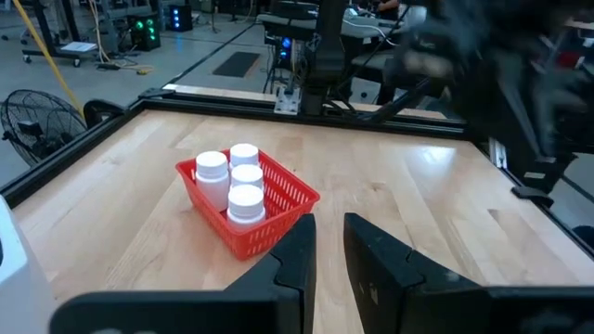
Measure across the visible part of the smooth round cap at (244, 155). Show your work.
Actual size ≈ 3.3 cm
Edge pixels: (230, 155), (257, 155)
Size in the image = 257 - 230 = 27 px
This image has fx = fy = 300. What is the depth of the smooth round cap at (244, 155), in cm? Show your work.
Distance from the camera = focal length × actual size / size in the image = 300 × 3.3 / 27 = 36.7 cm
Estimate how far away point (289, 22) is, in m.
1.06
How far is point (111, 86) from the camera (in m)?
2.94
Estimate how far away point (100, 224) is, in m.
0.35
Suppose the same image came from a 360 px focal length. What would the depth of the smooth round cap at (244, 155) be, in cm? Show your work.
Distance from the camera = focal length × actual size / size in the image = 360 × 3.3 / 27 = 44.0 cm
